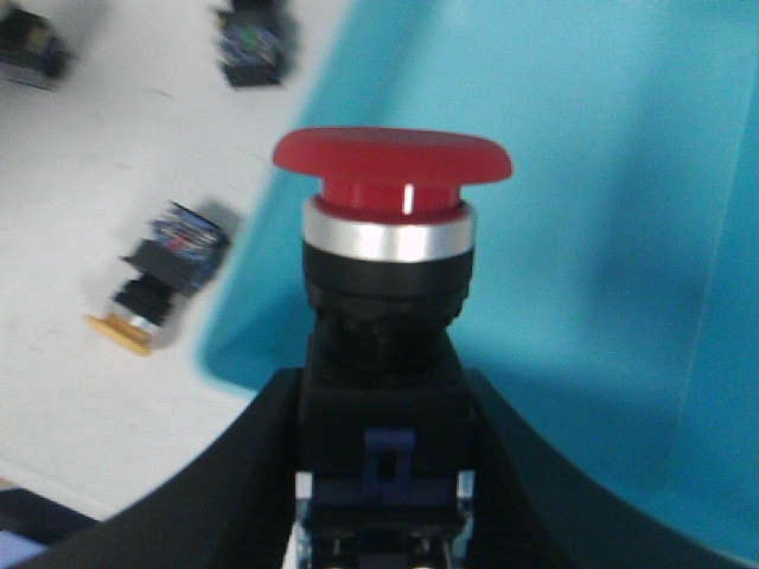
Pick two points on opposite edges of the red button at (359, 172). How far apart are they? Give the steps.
True span ≈ 3.2 cm
Edge pixels: (286, 168), (490, 181)
Span in pixels = sqrt((490 - 286)^2 + (181 - 168)^2) = 204 px
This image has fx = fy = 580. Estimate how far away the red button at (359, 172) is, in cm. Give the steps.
Depth = focal length * true span / span in pixels = 580 * 3.2 / 204 = 9.1 cm
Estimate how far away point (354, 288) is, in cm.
9.3
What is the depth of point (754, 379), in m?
0.265
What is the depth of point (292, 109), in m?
0.361
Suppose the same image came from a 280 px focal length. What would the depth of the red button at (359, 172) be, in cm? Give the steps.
Depth = focal length * true span / span in pixels = 280 * 3.2 / 204 = 4.4 cm
